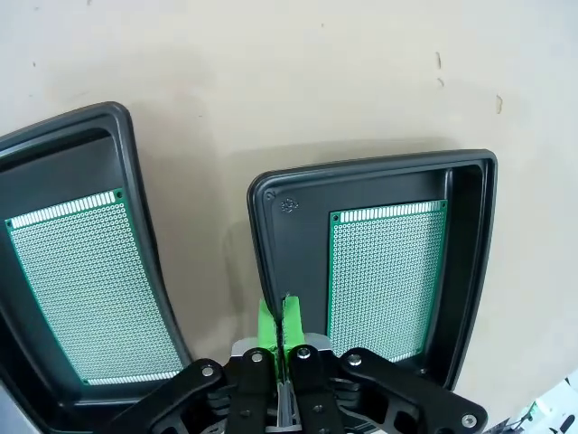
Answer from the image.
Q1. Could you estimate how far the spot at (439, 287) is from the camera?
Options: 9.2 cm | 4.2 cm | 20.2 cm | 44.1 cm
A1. 20.2 cm

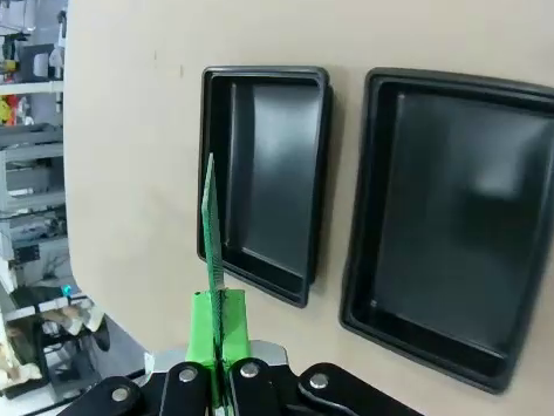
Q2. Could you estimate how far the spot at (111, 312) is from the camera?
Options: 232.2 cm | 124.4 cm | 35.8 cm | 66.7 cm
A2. 66.7 cm

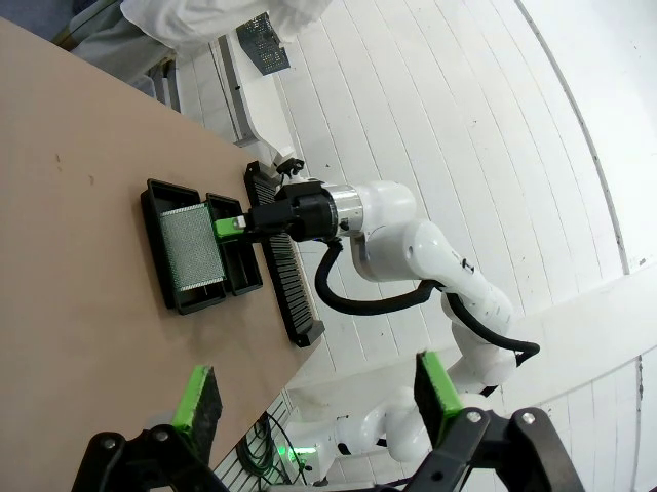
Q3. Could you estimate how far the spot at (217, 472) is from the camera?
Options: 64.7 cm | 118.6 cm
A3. 64.7 cm

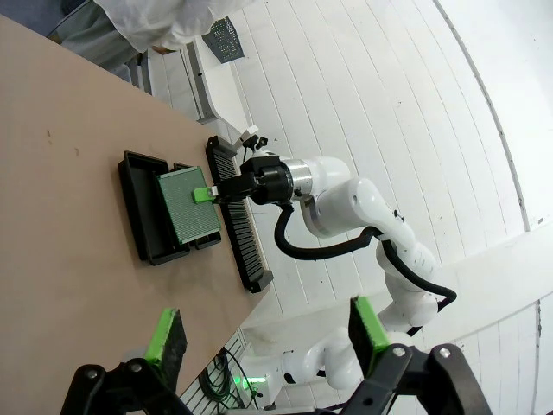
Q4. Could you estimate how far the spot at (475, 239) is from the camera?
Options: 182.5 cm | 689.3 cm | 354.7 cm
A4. 182.5 cm

